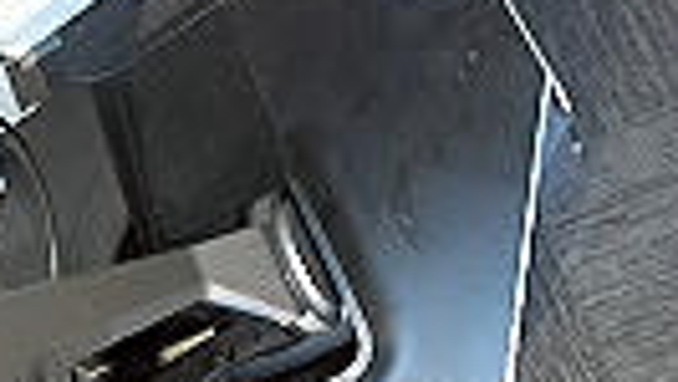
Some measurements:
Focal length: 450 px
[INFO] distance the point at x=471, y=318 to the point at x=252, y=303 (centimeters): 20
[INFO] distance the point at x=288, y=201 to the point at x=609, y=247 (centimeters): 47
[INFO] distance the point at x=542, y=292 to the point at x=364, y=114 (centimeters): 40
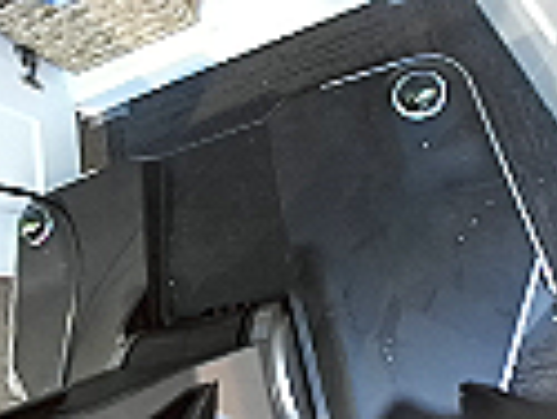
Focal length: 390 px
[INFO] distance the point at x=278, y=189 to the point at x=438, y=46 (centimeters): 46
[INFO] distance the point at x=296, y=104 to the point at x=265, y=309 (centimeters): 25
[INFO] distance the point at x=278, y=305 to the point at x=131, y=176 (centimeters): 29
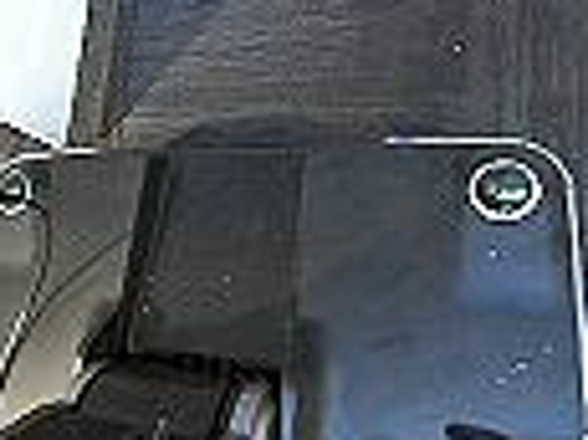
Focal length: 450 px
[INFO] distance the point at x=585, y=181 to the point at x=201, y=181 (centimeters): 52
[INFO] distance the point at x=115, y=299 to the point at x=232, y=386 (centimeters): 18
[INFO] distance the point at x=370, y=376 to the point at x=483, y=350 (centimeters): 9
